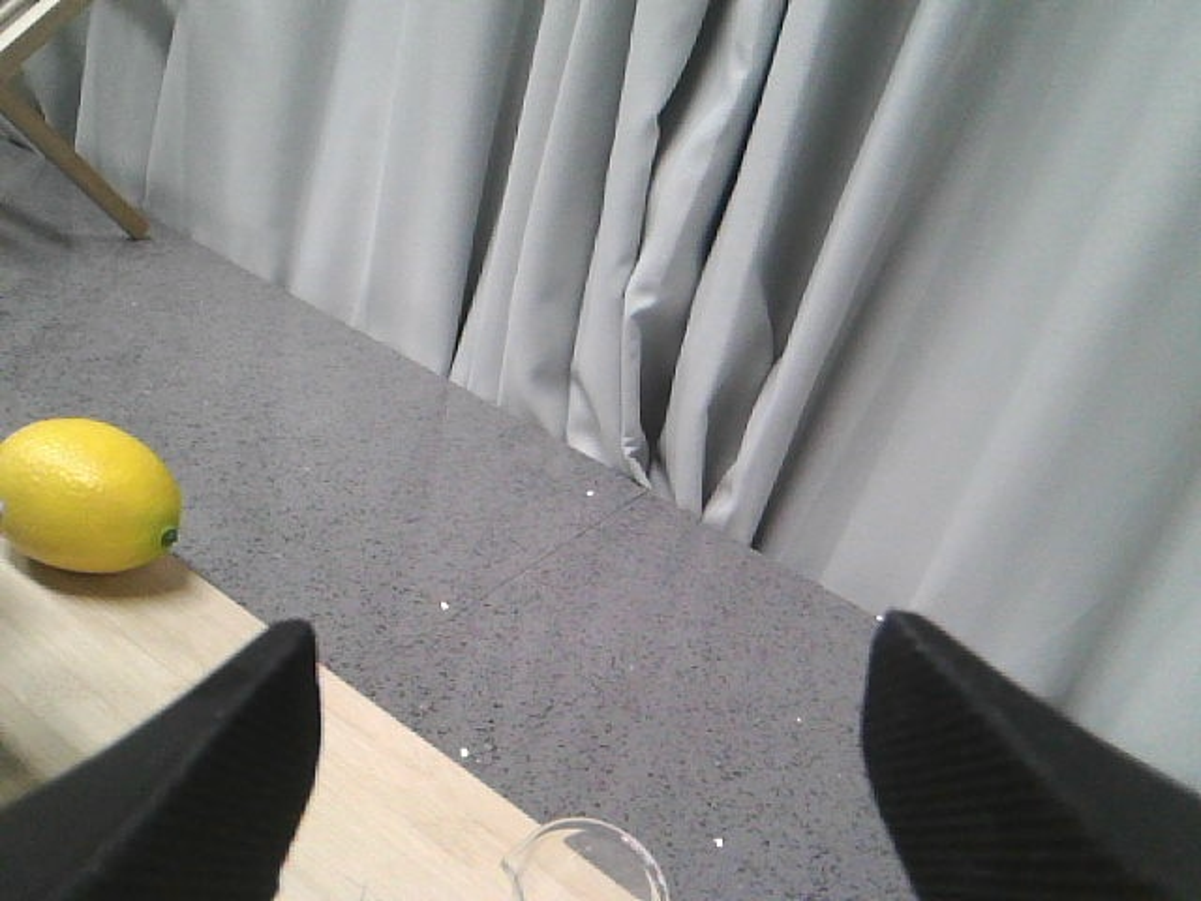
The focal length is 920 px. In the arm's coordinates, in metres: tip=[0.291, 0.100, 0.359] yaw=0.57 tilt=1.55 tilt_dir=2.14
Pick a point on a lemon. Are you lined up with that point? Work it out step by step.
Lemon: at (89, 498)
Where the gripper would land if lowered straight down: below the picture
Gap right in the picture ≈ -0.186 m
Gap up in the picture ≈ 0.258 m
Picture right, in the arm's axes = (cos(yaw), sin(yaw)) = (cos(0.57), sin(0.57)) = (0.842, 0.540)
Picture up, in the arm's axes = (-sin(yaw), cos(yaw)) = (-0.540, 0.842)
Move = gap right * picture right + gap up * picture up = -0.186 * (0.842, 0.540) + 0.258 * (-0.540, 0.842) = (-0.296, 0.117) m
Goal = tip + move = (0.291, 0.100) + (-0.296, 0.117) = (-0.005, 0.217) m
Length of the move = sqrt((-0.296)^2 + 0.117^2) = 0.318 m
Lined up (within 0.02 m)? 0.318 >= 0.02, so no
